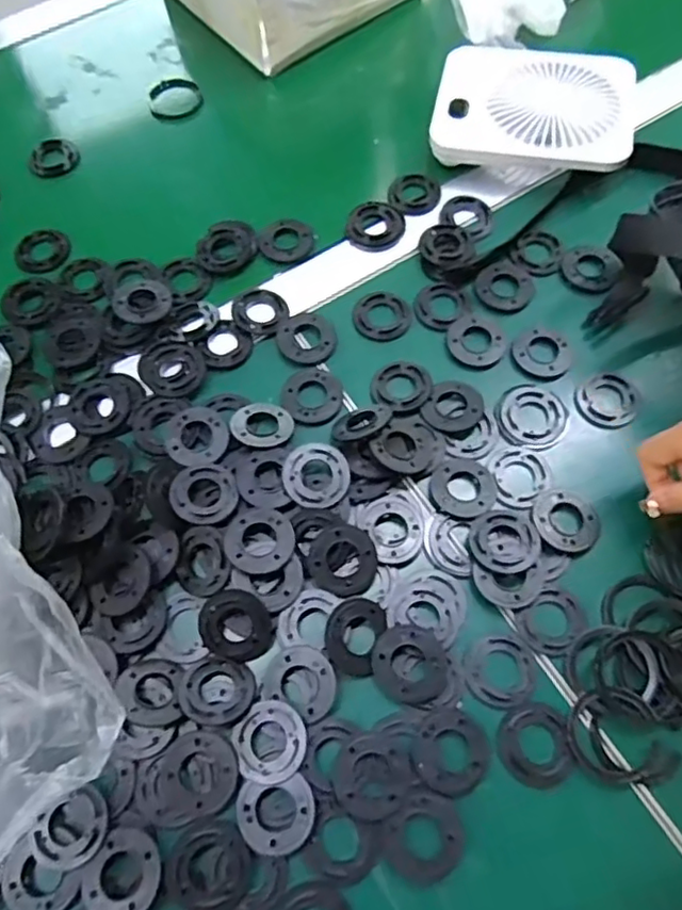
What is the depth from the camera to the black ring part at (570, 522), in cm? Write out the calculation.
Edge pixels: (533, 522), (599, 522)
Real span across the view ≈ 4.4 cm
Span in pixels = 599 − 533 = 66 px
Focal length ≈ 630 px
Depth = focal length × real span / span in pixels = 630 × 4.4 / 66 = 42.0 cm
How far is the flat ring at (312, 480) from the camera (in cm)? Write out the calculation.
Edge pixels: (281, 476), (350, 476)
Real span across the view ≈ 4.6 cm
Span in pixels = 350 − 281 = 69 px
Depth = focal length × real span / span in pixels = 630 × 4.6 / 69 = 42.0 cm
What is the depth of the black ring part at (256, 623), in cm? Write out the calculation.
Edge pixels: (198, 627), (273, 627)
Real span across the view ≈ 4.7 cm
Span in pixels = 273 − 198 = 75 px
Depth = focal length × real span / span in pixels = 630 × 4.7 / 75 = 39.5 cm
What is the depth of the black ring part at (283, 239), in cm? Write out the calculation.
Edge pixels: (258, 243), (315, 242)
Real span across the view ≈ 4.7 cm
Span in pixels = √((315 − 258)² + (243 − 242)²) = 57 px
Depth = focal length × real span / span in pixels = 630 × 4.7 / 57 = 51.9 cm
